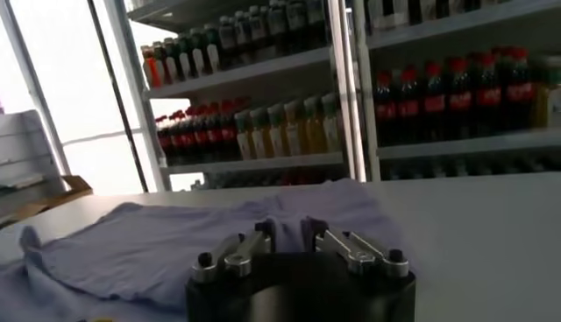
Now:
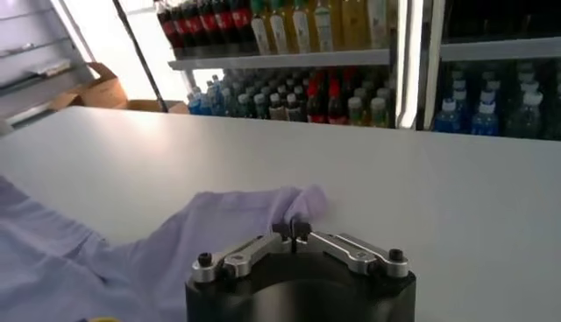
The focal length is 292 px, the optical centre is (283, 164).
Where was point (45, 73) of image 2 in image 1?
[15, 186]
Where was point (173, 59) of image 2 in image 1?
[164, 166]
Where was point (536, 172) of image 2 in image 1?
[424, 190]
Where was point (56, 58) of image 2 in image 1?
[30, 172]
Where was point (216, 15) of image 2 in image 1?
[209, 131]
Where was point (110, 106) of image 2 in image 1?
hidden
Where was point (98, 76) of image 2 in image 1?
[70, 188]
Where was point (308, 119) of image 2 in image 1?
hidden
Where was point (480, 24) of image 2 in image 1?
[398, 135]
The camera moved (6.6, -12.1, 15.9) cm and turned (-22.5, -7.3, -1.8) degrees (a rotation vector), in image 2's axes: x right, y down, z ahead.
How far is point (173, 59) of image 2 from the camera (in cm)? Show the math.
In image 1: (164, 166)
Lens distortion: small
With the camera's turn undone = (164, 166) rotated by (22.5, 7.3, 1.8) degrees = (200, 44)
Parallax in x = 200 - 173 = 27 px
Pixels from centre = 200 - 283 = -83 px
Depth = (focal length × move right - pixels from centre × move ahead) / parallax = (292 × 6.6 - (-83) × 15.9) / 27 = (1927.2 - (-1319.7)) / 27 = 3246.9 / 27 = 120.3 cm
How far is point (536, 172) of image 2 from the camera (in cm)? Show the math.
In image 1: (424, 190)
Lens distortion: small
With the camera's turn undone = (424, 190) rotated by (22.5, 7.3, 1.8) degrees = (482, 76)
Parallax in y = 76 - 172 = -96 px
Pixels from centre = 76 - 164 = -88 px
Depth = (focal length × move down - pixels from centre × move ahead) / parallax = (292 × (-12.1) - (-88) × 15.9) / (-96) = (-3533.2 - (-1399.2)) / (-96) = -2134 / (-96) = 22.2 cm
